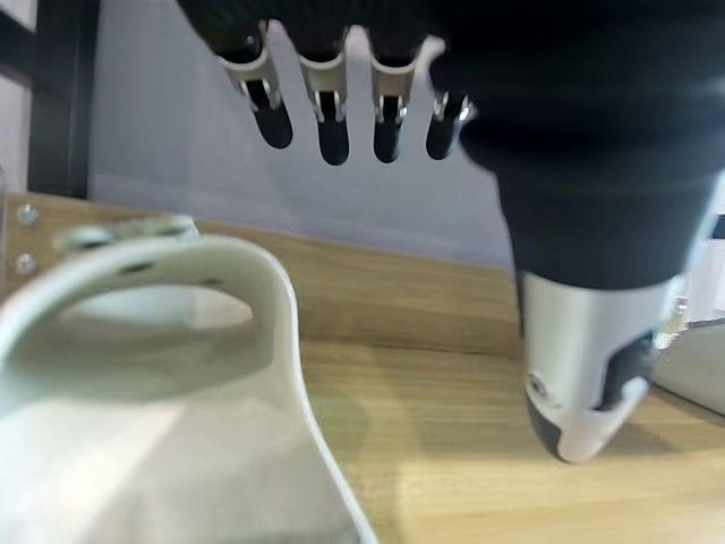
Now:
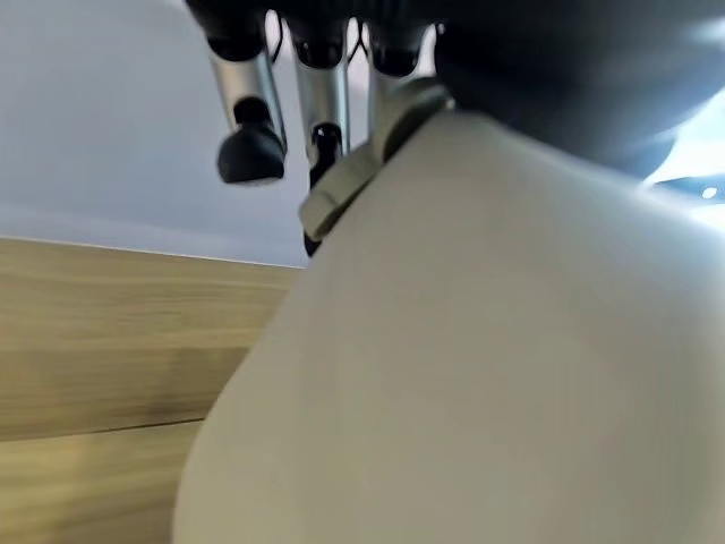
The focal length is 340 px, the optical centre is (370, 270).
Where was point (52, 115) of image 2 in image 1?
[352, 171]
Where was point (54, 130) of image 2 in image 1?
[353, 180]
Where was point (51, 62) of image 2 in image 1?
[353, 141]
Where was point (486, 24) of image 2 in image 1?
on the gripper
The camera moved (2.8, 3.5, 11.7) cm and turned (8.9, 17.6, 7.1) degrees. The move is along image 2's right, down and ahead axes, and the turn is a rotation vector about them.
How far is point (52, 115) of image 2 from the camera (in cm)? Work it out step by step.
Same point in image 1: (352, 171)
Lens distortion: small
With the camera's turn undone = (352, 171) rotated by (-8.9, -17.6, -7.1) degrees = (235, 231)
Shift in x = 235 - 52 = 183 px
Pixels from centre = 235 - 370 = -135 px
Depth = (focal length * move right - pixels from centre * move ahead) / shift = (340 * 2.8 - (-135) * 11.7) / 183 = (952 - (-1579.5)) / 183 = 2531.5 / 183 = 13.8 cm
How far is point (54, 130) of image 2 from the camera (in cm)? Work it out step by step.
Same point in image 1: (353, 180)
Lens distortion: small
With the camera's turn undone = (353, 180) rotated by (-8.9, -17.6, -7.1) degrees = (237, 240)
Shift in x = 237 - 54 = 183 px
Pixels from centre = 237 - 370 = -133 px
Depth = (focal length * move right - pixels from centre * move ahead) / shift = (340 * 2.8 - (-133) * 11.7) / 183 = (952 - (-1556.1)) / 183 = 2508.1 / 183 = 13.7 cm
